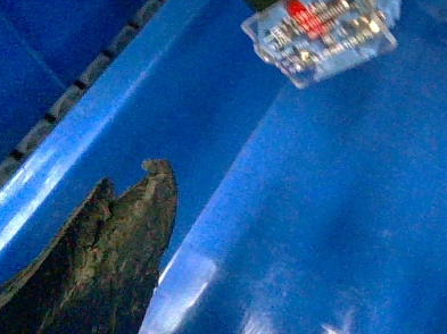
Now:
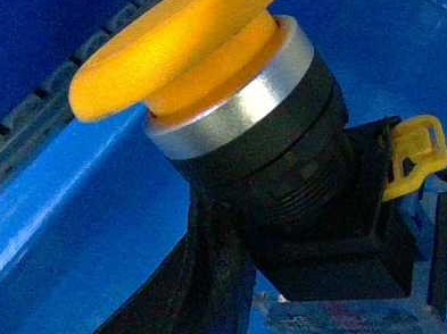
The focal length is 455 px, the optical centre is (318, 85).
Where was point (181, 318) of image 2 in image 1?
on the gripper
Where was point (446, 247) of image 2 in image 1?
on the gripper
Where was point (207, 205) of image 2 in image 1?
on the gripper
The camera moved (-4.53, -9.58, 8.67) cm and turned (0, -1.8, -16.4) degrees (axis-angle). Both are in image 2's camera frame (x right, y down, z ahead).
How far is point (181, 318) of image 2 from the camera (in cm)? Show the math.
Same point in image 1: it moves with the camera, so can't triangulate
Depth by eye ≈ 6.3 cm
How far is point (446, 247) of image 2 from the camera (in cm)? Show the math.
Same point in image 1: it moves with the camera, so can't triangulate
Depth by eye ≈ 9.2 cm
